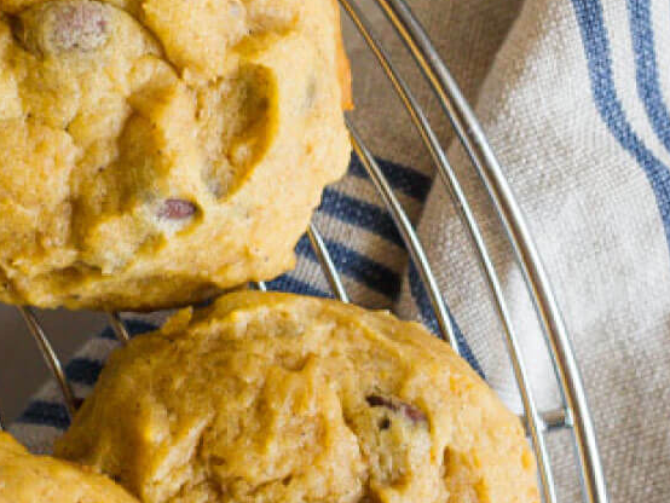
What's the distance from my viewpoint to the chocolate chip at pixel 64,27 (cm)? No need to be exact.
about 24 cm
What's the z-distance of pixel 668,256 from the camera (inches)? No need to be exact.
about 13 in
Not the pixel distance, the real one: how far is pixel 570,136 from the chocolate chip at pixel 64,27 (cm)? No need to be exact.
about 11 cm
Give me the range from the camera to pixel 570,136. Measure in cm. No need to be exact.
about 32 cm
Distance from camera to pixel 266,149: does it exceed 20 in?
no
